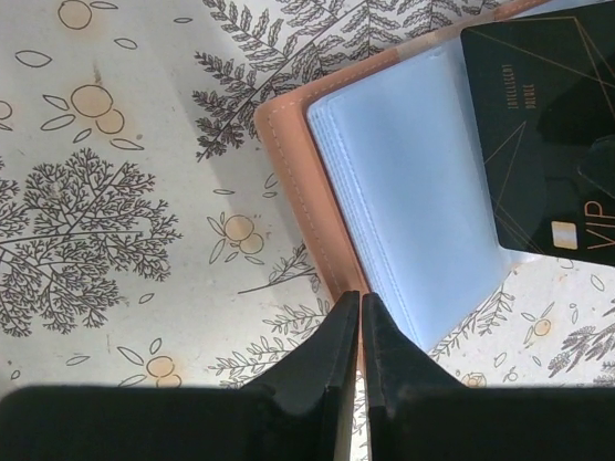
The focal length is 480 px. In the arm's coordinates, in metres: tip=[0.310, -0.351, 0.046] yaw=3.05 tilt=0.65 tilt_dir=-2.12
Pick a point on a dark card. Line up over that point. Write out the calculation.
Dark card: pixel (556, 64)
Where the gripper would land: (330, 262)
Gap right in the image ~ 0.061 m
Gap up in the image ~ 0.071 m
Image right, in the arm's axes = (cos(yaw), sin(yaw)) = (cos(3.05), sin(3.05)) = (-0.996, 0.091)
Image up, in the arm's axes = (-sin(yaw), cos(yaw)) = (-0.091, -0.996)
Move = gap right * image right + gap up * image up = 0.061 * (-0.996, 0.091) + 0.071 * (-0.091, -0.996) = (-0.067, -0.065) m
Target = tip + move = (0.310, -0.351) + (-0.067, -0.065) = (0.243, -0.416) m
Distance to move = sqrt((-0.067)**2 + (-0.065)**2) = 0.093 m
Lined up before the move (within 0.02 m)? 0.093 >= 0.02, so no
